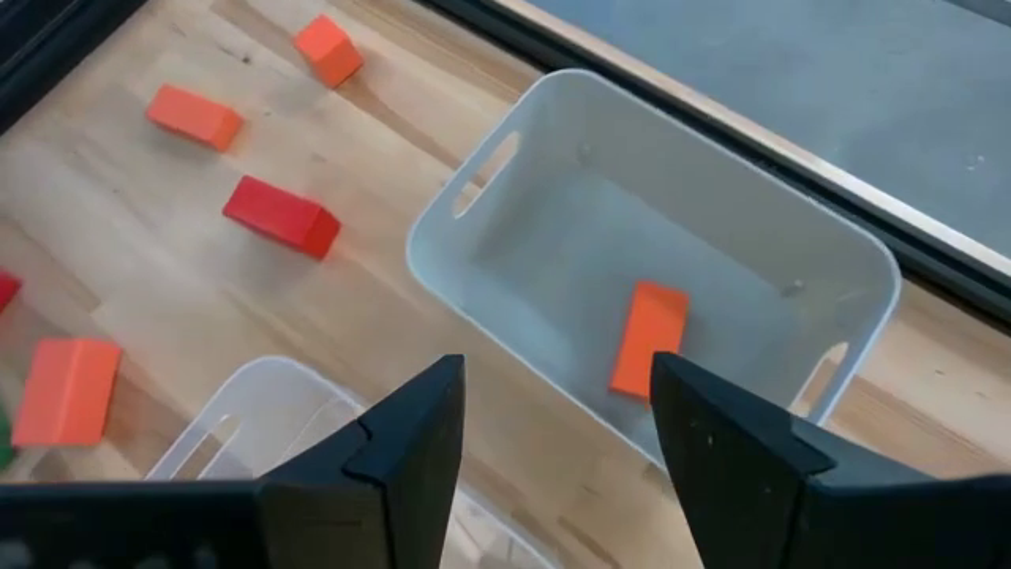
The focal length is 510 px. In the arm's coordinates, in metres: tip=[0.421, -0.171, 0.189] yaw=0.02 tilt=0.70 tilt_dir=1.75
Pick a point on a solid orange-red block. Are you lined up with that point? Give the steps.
Solid orange-red block: at (68, 386)
Spot straight below the gripper: (577, 426)
Offset right in the image ~ -0.290 m
Offset up in the image ~ 0.020 m
Image right, in the arm's axes = (cos(yaw), sin(yaw)) = (cos(0.02), sin(0.02)) = (1.000, 0.020)
Image up, in the arm's axes = (-sin(yaw), cos(yaw)) = (-0.020, 1.000)
Move = offset right * image right + offset up * image up = -0.290 * (1.000, 0.020) + 0.020 * (-0.020, 1.000) = (-0.290, 0.014) m
Goal = tip + move = (0.421, -0.171) + (-0.290, 0.014) = (0.131, -0.157) m
Distance to move = sqrt((-0.290)**2 + 0.014**2) = 0.290 m
Lined up (within 0.02 m)? 0.290 >= 0.02, so no
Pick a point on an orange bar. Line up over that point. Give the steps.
Orange bar: at (657, 313)
Spot straight below the gripper: (577, 426)
Offset right in the image ~ 0.046 m
Offset up in the image ~ 0.056 m
Image right, in the arm's axes = (cos(yaw), sin(yaw)) = (cos(0.02), sin(0.02)) = (1.000, 0.020)
Image up, in the arm's axes = (-sin(yaw), cos(yaw)) = (-0.020, 1.000)
Move = offset right * image right + offset up * image up = 0.046 * (1.000, 0.020) + 0.056 * (-0.020, 1.000) = (0.045, 0.057) m
Goal = tip + move = (0.421, -0.171) + (0.045, 0.057) = (0.466, -0.114) m
Distance to move = sqrt(0.045**2 + 0.057**2) = 0.073 m
Lined up already (within 0.02 m)? 0.073 >= 0.02, so no
